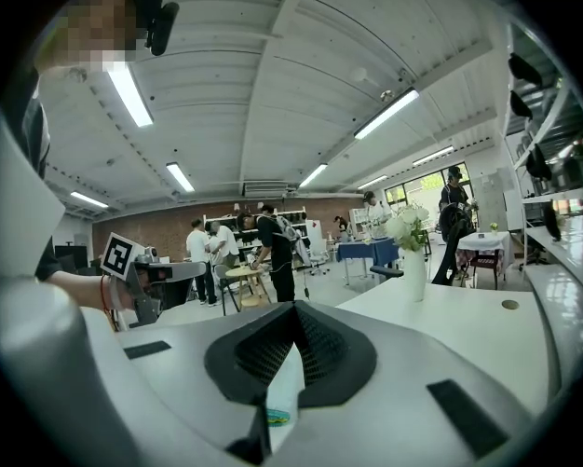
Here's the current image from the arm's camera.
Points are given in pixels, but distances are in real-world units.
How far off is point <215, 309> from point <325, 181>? About 4.67 meters.
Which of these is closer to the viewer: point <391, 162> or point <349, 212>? Point <391, 162>.
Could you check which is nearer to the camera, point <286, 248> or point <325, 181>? Point <286, 248>.
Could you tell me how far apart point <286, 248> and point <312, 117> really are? About 2.10 meters.
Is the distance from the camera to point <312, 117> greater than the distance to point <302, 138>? No.
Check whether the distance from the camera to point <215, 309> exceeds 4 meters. No.
